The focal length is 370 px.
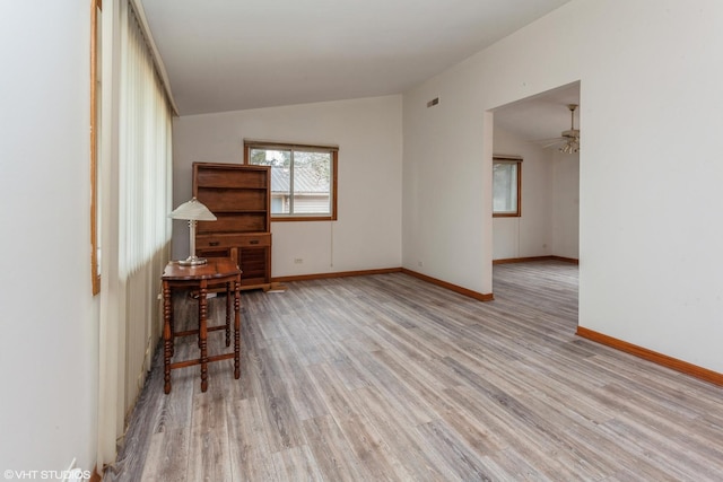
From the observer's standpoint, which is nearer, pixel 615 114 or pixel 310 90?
pixel 615 114

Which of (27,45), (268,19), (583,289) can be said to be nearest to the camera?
(27,45)

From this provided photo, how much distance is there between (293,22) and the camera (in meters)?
2.88

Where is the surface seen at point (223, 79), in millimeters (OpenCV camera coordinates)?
(-1465, -1711, 3896)

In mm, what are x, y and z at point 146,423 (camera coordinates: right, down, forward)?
(-1146, 974, 1959)

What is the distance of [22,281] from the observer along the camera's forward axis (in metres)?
0.98

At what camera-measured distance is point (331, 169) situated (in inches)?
238

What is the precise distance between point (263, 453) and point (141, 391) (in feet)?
3.56

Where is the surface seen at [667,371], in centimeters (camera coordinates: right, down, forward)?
(217, 93, 261)

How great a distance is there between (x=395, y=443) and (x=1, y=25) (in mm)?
2052

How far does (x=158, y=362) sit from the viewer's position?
2783mm

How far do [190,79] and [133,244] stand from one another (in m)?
2.34

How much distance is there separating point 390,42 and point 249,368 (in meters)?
3.32

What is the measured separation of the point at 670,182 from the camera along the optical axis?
105 inches

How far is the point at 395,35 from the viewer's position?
11.8 feet

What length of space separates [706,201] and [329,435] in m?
2.86

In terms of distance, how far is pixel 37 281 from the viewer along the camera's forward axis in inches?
42.0

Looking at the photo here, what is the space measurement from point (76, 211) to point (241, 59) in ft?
8.56

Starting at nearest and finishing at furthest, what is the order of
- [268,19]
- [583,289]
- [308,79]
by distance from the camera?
[268,19] → [583,289] → [308,79]

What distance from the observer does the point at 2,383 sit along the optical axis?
2.92 ft

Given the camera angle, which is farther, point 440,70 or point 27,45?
point 440,70

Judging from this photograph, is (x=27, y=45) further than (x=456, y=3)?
No

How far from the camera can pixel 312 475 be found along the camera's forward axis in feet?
5.23
